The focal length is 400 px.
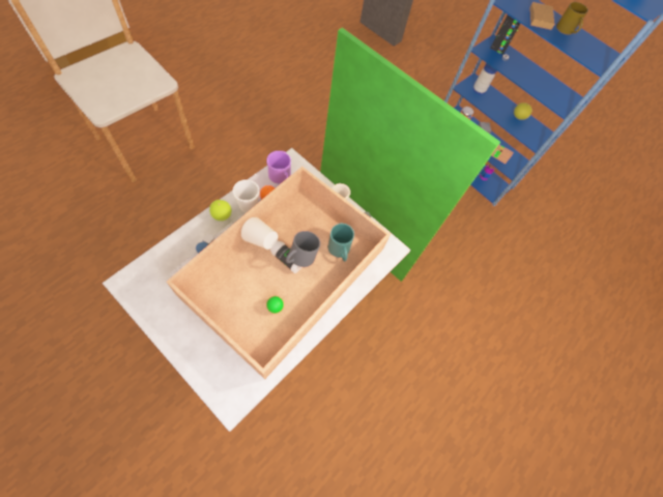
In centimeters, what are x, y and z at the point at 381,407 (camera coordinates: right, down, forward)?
(23.2, 73.3, 186.2)

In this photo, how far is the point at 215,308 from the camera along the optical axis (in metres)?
1.30

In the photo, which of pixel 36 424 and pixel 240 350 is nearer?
pixel 240 350

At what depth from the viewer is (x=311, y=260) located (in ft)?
4.30

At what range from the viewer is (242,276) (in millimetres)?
1353

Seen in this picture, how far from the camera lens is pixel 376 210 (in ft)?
6.15

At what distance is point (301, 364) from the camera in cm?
190.9

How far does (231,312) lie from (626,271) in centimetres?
226.5

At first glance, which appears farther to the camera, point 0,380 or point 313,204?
point 0,380

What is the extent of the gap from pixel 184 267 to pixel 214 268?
14.3 centimetres

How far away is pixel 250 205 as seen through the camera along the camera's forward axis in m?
1.40

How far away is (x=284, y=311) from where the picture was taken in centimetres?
131.6

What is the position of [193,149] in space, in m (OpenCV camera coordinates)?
(-0.819, -0.586, 2.392)

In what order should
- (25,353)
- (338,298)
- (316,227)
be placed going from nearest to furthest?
(338,298) < (316,227) < (25,353)

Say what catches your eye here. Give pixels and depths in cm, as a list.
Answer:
- cup [258, 233]: 130.7 cm
- mug [343, 237]: 144.6 cm

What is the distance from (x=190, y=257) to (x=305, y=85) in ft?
5.85

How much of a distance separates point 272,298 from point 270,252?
19.6 centimetres

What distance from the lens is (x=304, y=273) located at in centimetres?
138.0
